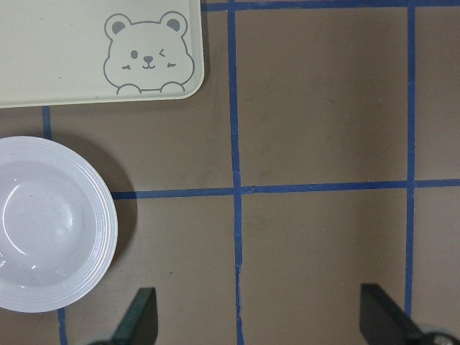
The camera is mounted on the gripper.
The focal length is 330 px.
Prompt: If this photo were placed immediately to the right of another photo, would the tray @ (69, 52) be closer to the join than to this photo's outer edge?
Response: Yes

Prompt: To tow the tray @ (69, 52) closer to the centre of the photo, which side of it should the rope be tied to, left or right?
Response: Right

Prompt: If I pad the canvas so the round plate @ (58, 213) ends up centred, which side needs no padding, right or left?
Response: Right

